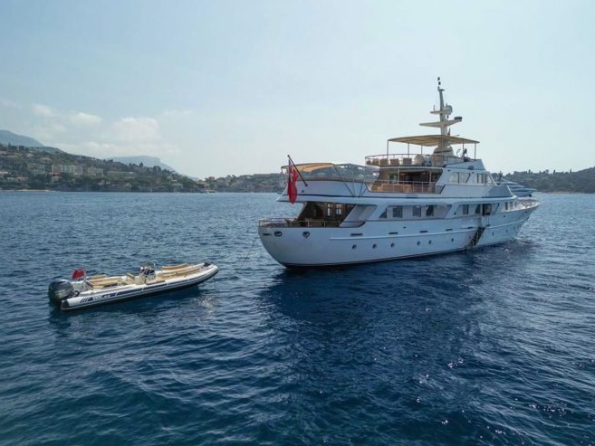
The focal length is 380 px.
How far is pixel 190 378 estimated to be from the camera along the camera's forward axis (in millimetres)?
13101

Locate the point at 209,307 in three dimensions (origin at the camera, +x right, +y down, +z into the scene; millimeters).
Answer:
(-4815, 4636, 20785)

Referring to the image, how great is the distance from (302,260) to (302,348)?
1229cm

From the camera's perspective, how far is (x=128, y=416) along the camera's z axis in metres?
11.0

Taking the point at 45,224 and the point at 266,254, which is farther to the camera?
the point at 45,224

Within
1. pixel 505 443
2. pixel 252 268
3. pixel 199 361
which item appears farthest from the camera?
pixel 252 268

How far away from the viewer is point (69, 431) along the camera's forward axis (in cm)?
1042

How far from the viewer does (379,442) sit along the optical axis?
9.75m

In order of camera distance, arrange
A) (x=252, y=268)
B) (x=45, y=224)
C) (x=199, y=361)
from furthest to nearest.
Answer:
(x=45, y=224) > (x=252, y=268) > (x=199, y=361)

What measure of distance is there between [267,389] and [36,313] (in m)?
14.3

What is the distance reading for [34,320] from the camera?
60.9 ft

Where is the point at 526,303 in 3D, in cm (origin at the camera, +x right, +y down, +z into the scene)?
(1322, 465, 2127)

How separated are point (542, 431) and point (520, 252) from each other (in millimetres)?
30137

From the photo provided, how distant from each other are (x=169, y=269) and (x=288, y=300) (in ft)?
27.1

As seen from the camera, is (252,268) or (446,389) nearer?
(446,389)

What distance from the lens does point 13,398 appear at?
1194 centimetres

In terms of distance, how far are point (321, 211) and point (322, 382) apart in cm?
1866

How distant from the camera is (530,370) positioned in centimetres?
1357

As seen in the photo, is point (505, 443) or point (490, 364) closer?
point (505, 443)

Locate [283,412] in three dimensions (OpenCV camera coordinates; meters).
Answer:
(-0.42, 5.66, 11.23)

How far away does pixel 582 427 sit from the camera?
34.2ft

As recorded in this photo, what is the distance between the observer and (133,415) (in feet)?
36.2

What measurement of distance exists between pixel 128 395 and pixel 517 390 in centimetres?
1267
